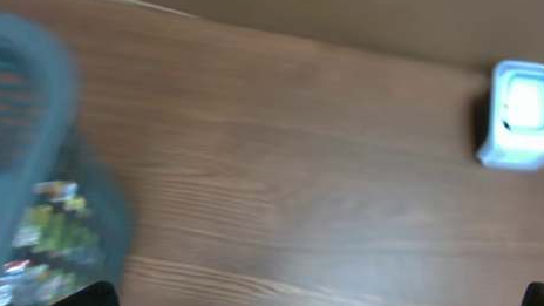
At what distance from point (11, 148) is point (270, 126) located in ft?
1.01

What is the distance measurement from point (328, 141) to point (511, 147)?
0.812 feet

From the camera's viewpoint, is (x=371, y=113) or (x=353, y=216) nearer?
(x=353, y=216)

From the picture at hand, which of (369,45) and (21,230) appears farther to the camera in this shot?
(369,45)

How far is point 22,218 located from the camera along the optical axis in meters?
0.21

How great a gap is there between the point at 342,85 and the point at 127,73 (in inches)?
12.80

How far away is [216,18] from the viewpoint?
0.67 m

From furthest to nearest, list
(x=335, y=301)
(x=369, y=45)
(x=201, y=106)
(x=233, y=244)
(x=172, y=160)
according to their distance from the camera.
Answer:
(x=369, y=45), (x=201, y=106), (x=172, y=160), (x=233, y=244), (x=335, y=301)

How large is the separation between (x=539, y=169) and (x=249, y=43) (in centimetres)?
48.4

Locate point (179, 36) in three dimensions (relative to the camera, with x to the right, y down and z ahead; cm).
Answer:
(-14.3, -18.3, 62.7)

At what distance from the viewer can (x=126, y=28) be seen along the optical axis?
2.080ft

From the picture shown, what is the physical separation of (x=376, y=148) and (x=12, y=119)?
430 millimetres

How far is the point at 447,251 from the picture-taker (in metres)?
0.48

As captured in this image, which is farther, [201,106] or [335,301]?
[201,106]

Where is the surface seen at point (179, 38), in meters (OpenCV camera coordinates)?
(-0.143, -0.180, 0.626)

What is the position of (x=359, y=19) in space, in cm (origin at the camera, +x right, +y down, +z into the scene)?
(13.5, -20.5, 58.2)

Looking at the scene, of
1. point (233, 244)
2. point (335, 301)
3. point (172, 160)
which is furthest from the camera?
point (172, 160)

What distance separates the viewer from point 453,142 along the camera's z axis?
54.3 centimetres

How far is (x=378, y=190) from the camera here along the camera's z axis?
514mm

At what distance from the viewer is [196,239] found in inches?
19.36

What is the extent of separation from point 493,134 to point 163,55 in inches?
19.46

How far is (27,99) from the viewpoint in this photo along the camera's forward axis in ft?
1.21

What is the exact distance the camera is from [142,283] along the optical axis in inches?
18.56
